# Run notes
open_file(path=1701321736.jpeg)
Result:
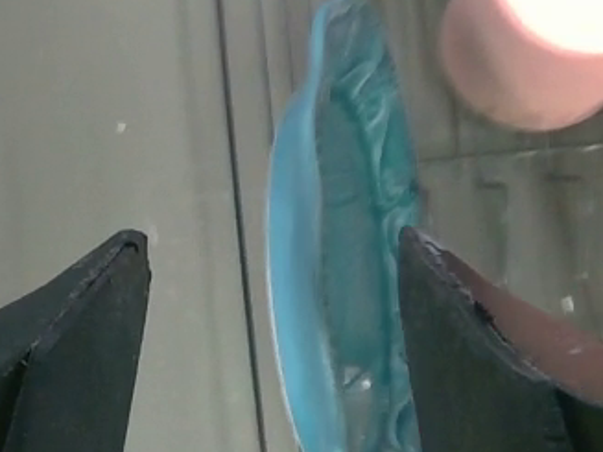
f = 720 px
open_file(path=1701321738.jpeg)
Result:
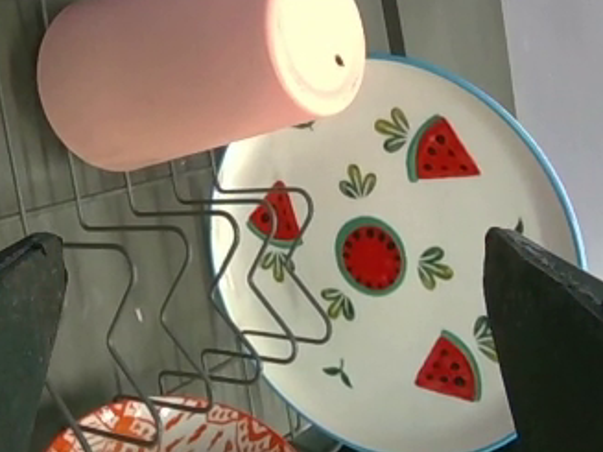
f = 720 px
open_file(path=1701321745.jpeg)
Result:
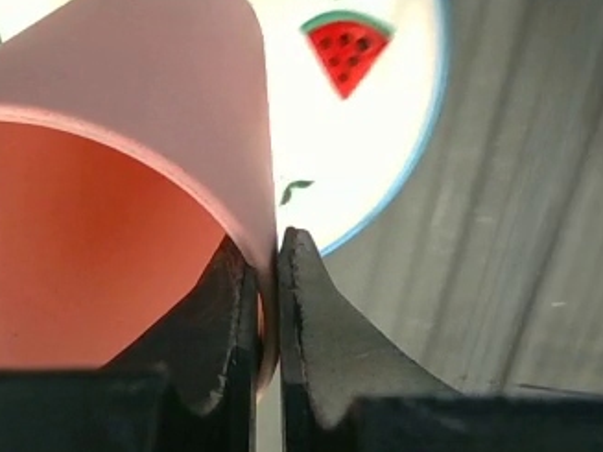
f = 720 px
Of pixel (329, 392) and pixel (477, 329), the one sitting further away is pixel (477, 329).
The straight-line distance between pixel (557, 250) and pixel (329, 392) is 29.3 centimetres.
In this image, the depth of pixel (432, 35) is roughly 28.0 centimetres.
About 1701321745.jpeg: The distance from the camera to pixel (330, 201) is 31.3 centimetres.
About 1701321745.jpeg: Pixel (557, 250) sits 34.1 centimetres from the camera.
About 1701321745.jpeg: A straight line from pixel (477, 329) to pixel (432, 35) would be 15.0 centimetres long.
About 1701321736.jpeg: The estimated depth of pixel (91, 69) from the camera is 39.4 centimetres.
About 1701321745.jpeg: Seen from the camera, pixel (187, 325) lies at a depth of 9.4 centimetres.
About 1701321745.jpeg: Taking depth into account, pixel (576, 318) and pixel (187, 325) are 30.3 centimetres apart.
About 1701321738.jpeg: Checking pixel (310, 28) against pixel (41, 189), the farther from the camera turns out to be pixel (41, 189).
